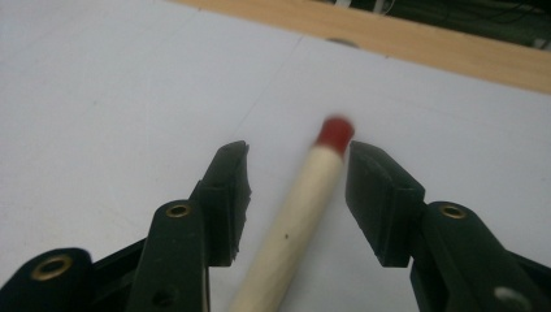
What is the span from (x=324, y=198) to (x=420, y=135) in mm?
95

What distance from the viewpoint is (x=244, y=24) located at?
284mm

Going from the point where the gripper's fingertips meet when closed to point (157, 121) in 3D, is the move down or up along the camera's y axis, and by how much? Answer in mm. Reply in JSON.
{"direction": "up", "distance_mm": 33}

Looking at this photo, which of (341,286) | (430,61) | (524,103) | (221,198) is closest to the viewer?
(221,198)

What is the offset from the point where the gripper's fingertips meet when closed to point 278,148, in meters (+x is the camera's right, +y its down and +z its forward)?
(-0.006, -0.011, 0.086)

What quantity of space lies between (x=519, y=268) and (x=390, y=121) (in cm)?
16.7

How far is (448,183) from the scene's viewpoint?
7.03 inches

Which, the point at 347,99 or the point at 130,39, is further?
the point at 130,39

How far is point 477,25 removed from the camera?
1391 mm

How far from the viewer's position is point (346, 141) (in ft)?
0.580

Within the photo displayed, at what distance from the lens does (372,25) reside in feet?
1.011

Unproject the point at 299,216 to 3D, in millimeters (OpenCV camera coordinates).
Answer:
(13, 31, 146)

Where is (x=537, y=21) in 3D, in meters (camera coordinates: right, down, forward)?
(1.292, -0.662, 1.389)

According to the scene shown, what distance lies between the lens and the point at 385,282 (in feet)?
0.487

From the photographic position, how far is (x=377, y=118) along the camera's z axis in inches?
8.27

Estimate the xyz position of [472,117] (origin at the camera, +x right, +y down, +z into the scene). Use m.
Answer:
(0.146, -0.028, 0.207)

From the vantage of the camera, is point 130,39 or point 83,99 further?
point 130,39

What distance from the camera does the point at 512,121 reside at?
203 mm

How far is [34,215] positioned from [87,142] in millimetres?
58

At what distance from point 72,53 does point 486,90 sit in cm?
36.5

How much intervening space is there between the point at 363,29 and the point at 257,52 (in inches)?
5.03

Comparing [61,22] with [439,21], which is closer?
[61,22]

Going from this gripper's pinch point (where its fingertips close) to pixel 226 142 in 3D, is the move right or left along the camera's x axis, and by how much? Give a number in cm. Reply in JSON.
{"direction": "left", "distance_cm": 4.3}

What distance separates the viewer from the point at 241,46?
0.264 m

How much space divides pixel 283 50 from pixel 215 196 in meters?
0.215

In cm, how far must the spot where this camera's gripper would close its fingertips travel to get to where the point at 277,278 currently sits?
5.6

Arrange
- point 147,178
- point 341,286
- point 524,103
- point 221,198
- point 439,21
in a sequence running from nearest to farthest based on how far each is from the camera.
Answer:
point 221,198 < point 341,286 < point 147,178 < point 524,103 < point 439,21
